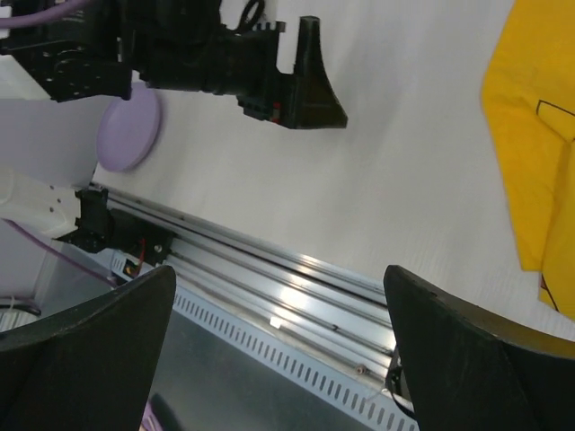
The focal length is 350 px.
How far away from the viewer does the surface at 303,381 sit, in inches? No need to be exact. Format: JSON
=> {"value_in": 17}
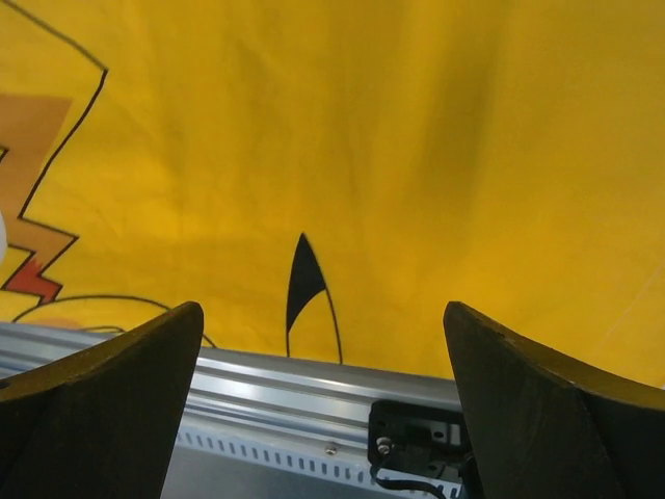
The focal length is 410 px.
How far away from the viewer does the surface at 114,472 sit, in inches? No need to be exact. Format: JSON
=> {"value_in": 4}
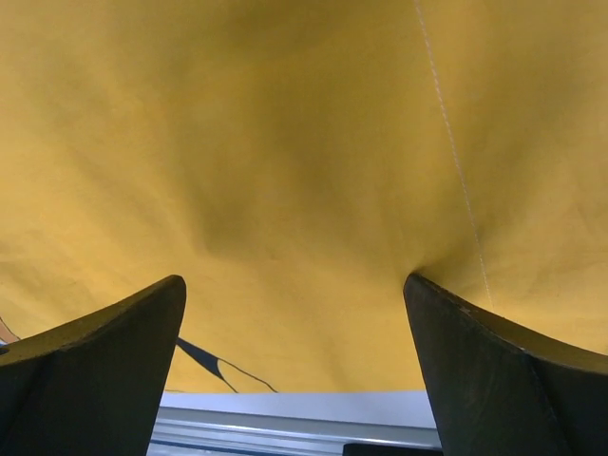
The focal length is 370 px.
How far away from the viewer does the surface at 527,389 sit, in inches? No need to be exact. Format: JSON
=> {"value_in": 3}
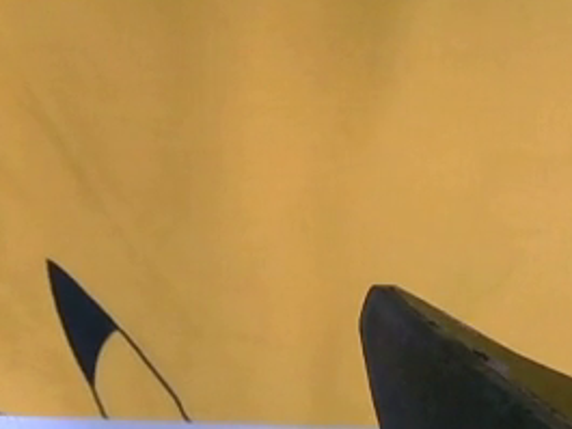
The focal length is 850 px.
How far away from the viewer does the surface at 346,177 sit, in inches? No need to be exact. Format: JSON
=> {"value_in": 10}
